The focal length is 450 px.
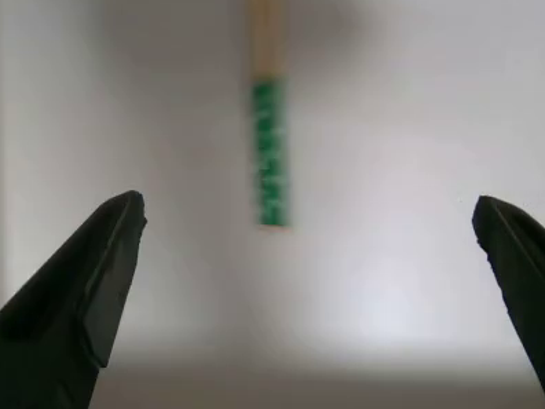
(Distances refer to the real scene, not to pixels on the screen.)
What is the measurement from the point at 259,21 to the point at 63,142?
11.4cm

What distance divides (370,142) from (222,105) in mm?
82

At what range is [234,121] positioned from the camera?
239mm

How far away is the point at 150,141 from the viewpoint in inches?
9.36

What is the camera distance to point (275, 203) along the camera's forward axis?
0.824 ft

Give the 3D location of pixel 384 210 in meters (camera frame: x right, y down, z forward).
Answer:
(0.065, 0.003, 0.259)

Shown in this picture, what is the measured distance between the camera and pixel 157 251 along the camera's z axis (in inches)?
10.01

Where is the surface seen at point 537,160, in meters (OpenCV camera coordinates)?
(0.147, -0.024, 0.248)

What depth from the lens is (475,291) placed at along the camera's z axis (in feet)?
0.884

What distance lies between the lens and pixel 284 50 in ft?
0.742

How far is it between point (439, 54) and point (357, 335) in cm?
16.3

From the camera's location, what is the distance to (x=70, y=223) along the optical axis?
23.6 centimetres

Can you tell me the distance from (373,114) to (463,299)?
126mm

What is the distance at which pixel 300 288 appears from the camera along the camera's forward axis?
0.866ft

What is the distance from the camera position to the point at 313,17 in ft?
0.724

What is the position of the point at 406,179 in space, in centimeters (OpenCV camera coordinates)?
(7.5, -1.4, 25.2)

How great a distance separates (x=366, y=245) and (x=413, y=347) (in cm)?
7.1

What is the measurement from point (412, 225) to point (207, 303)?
0.127m
